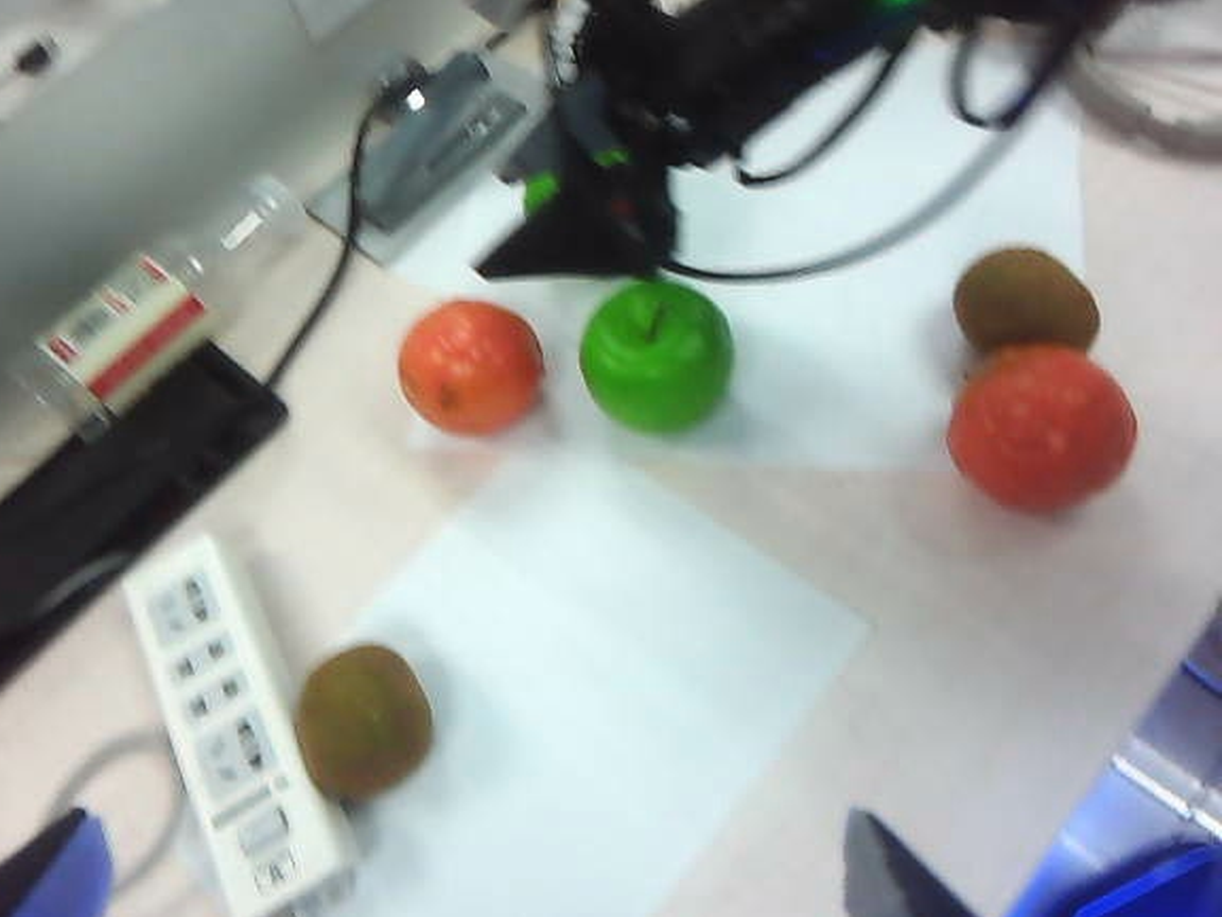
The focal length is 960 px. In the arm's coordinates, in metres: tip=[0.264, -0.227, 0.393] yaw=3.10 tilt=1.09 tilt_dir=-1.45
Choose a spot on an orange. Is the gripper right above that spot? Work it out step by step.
Orange: at (1042, 425)
Spot straight below the gripper: below the picture
Error right in the picture ≈ 0.136 m
Error up in the picture ≈ 0.213 m
Picture right, in the arm's axes = (cos(yaw), sin(yaw)) = (cos(3.10), sin(3.10)) = (-0.999, 0.042)
Picture up, in the arm's axes = (-sin(yaw), cos(yaw)) = (-0.042, -0.999)
Move = error right × picture right + error up × picture up = 0.136 × (-0.999, 0.042) + 0.213 × (-0.042, -0.999) = (-0.145, -0.207) m
Goal = tip + move = (0.264, -0.227) + (-0.145, -0.207) = (0.119, -0.434) m
Distance to move = √((-0.145)² + (-0.207)²) = 0.253 m
Lined up (within 0.02 m)? 0.253 ≥ 0.02, so no
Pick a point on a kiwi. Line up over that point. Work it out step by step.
Kiwi: at (365, 718)
Spot straight below the gripper: below the picture
Error right in the picture ≈ -0.168 m
Error up in the picture ≈ 0.105 m
Picture right, in the arm's axes = (cos(yaw), sin(yaw)) = (cos(3.10), sin(3.10)) = (-0.999, 0.042)
Picture up, in the arm's axes = (-sin(yaw), cos(yaw)) = (-0.042, -0.999)
Move = error right × picture right + error up × picture up = -0.168 × (-0.999, 0.042) + 0.105 × (-0.042, -0.999) = (0.163, -0.112) m
Goal = tip + move = (0.264, -0.227) + (0.163, -0.112) = (0.427, -0.339) m
Distance to move = √(0.163² + (-0.112)²) = 0.198 m
Lined up already (within 0.02 m)? 0.198 ≥ 0.02, so no
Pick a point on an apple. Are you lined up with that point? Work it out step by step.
Apple: at (658, 355)
Spot straight below the gripper: below the picture
Error right in the picture ≈ -0.026 m
Error up in the picture ≈ 0.271 m
Picture right, in the arm's axes = (cos(yaw), sin(yaw)) = (cos(3.10), sin(3.10)) = (-0.999, 0.042)
Picture up, in the arm's axes = (-sin(yaw), cos(yaw)) = (-0.042, -0.999)
Move = error right × picture right + error up × picture up = -0.026 × (-0.999, 0.042) + 0.271 × (-0.042, -0.999) = (0.015, -0.272) m
Goal = tip + move = (0.264, -0.227) + (0.015, -0.272) = (0.279, -0.499) m
Distance to move = √(0.015² + (-0.272)²) = 0.272 m
Lined up (within 0.02 m)? 0.272 ≥ 0.02, so no
